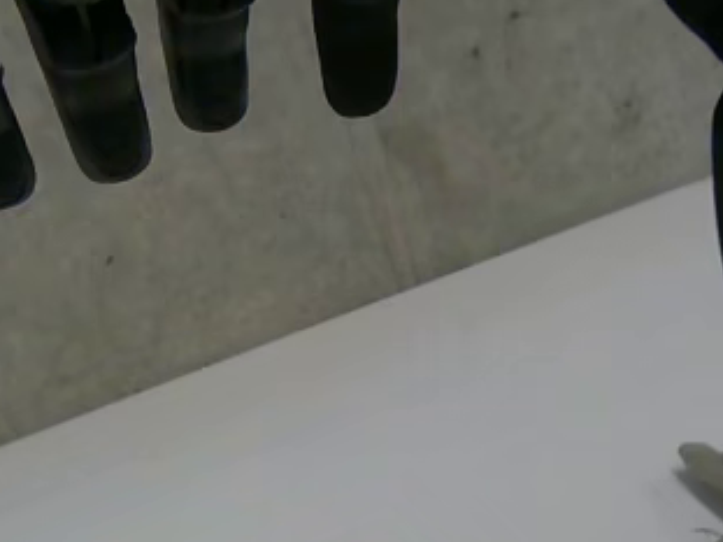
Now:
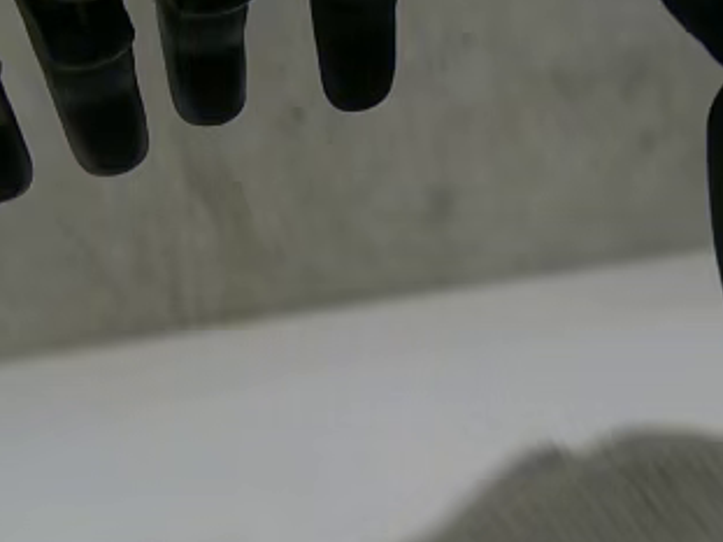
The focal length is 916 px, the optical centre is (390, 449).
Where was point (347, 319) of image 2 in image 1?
[558, 247]
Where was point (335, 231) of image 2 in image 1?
[530, 162]
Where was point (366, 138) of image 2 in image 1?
[546, 64]
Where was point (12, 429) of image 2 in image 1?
[285, 405]
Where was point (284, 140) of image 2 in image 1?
[469, 84]
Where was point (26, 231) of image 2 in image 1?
[249, 223]
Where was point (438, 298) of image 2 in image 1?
[642, 209]
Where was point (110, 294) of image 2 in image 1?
[331, 267]
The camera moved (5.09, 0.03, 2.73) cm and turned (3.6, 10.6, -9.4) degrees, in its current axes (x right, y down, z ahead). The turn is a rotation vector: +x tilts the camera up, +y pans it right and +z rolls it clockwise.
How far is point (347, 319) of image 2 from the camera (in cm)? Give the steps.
In image 1: (558, 247)
Lens distortion: small
With the camera's turn undone = (558, 247) rotated by (-3.6, -10.6, 9.4) degrees = (412, 325)
Shift in x = 412 - 347 = 65 px
Pixels from centre = 412 - 390 = 22 px
Depth = (focal length * move right - pixels from centre * move ahead) / shift = (916 * 5.09 - 22 * 2.73) / 65 = (4662.44 - 60.06) / 65 = 4602.38 / 65 = 70.8 cm
